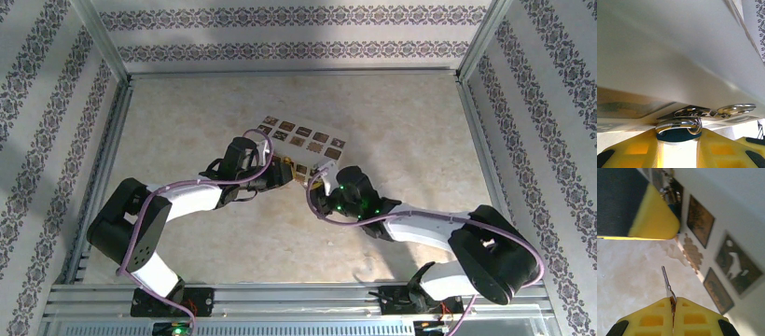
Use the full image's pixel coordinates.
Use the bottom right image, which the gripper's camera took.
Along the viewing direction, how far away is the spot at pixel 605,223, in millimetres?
77
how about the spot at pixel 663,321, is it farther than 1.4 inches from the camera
Yep.
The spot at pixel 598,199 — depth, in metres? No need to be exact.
0.07
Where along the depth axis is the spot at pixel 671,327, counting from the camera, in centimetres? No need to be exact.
6
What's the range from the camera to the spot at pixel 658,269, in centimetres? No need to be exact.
20
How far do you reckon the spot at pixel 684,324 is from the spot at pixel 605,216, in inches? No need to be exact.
3
